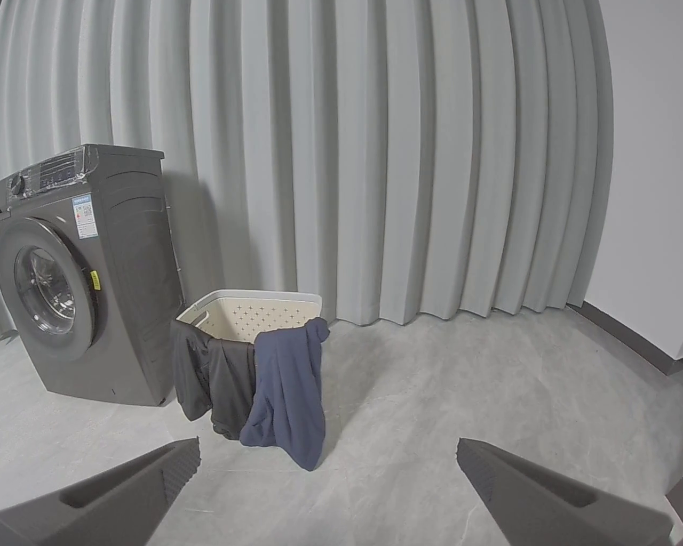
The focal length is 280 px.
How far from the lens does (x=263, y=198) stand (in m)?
1.08

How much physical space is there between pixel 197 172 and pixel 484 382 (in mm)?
1412

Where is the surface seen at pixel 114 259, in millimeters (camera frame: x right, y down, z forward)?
(-607, -49, 612)

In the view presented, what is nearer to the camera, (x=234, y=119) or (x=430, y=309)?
(x=234, y=119)

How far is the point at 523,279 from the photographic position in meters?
1.32

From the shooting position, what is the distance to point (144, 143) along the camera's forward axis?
3.219 ft

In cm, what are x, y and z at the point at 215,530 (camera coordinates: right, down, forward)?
(-27.0, 56.1, 41.6)

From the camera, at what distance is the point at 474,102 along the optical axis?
40.54 inches

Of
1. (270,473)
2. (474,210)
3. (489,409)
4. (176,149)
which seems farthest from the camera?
(474,210)

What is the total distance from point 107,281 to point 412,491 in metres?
0.95

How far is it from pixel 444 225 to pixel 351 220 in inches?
16.87

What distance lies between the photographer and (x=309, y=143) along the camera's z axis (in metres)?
1.03

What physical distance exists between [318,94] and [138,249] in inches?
33.16

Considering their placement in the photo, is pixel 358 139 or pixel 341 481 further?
pixel 358 139

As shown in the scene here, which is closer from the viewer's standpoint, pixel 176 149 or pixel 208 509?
pixel 208 509

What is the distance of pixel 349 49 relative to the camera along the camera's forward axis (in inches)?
37.79

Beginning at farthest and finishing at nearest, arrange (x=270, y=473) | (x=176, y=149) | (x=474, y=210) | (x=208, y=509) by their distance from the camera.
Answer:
(x=474, y=210) → (x=176, y=149) → (x=270, y=473) → (x=208, y=509)

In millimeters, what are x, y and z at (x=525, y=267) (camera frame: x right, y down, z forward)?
(950, -43, 1304)

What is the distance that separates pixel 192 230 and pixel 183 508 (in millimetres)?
1016

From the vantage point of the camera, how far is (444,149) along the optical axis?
1140 mm

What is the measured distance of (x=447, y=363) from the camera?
103.8cm

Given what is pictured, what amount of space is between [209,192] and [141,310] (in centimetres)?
54.2

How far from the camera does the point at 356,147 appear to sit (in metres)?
1.07
